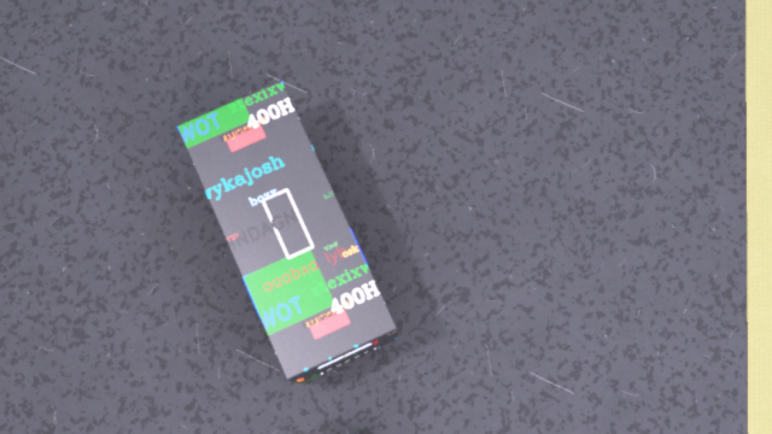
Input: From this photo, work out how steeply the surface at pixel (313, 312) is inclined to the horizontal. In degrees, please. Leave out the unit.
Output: 0
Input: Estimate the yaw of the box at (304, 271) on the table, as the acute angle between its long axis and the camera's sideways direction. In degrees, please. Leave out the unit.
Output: 65
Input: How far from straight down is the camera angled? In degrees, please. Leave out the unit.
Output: 12
